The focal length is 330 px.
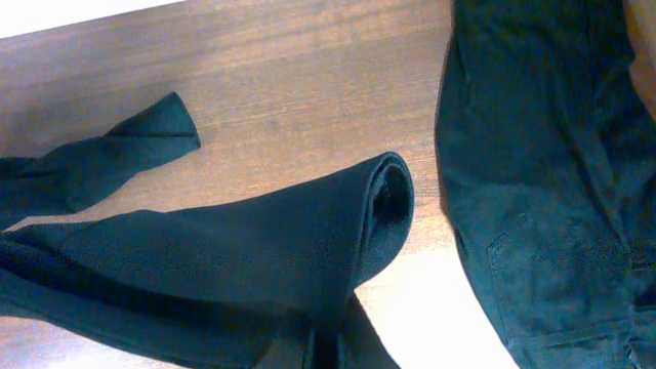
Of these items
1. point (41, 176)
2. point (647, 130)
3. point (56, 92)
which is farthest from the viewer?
point (56, 92)

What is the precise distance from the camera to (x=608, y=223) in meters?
0.43

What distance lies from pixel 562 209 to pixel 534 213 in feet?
0.12

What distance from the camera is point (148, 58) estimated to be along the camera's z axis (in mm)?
561

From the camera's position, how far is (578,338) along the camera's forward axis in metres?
0.41

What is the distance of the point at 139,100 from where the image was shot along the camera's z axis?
1.795 feet

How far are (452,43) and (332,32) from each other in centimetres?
19.1

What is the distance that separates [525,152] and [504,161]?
33 mm

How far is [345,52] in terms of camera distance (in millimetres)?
532

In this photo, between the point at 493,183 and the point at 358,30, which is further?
the point at 358,30

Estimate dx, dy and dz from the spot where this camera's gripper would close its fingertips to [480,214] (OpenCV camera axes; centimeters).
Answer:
(21.2, 0.7, 35.8)

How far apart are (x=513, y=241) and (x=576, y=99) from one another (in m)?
0.23

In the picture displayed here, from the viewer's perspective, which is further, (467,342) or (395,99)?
(395,99)

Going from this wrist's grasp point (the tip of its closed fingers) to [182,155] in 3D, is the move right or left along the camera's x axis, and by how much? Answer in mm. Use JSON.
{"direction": "left", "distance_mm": 221}

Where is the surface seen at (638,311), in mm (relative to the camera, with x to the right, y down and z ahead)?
(385, 156, 406)

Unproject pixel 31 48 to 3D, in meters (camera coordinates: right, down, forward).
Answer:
(-0.522, -0.240, 0.586)

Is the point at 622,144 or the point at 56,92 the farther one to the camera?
the point at 56,92

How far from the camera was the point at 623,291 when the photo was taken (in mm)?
410

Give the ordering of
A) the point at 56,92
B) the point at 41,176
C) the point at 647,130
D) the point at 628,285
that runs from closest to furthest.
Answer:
the point at 628,285 < the point at 647,130 < the point at 41,176 < the point at 56,92

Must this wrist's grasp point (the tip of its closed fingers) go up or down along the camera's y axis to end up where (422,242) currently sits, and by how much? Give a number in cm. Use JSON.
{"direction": "down", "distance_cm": 4.7}

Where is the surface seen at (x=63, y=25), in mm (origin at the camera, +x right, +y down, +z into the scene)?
(-470, -285, 590)

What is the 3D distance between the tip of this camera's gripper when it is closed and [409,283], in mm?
393

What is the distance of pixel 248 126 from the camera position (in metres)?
0.52

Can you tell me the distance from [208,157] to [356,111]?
0.786 feet

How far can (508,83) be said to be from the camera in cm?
49.1

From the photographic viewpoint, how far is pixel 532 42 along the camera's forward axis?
0.49 metres
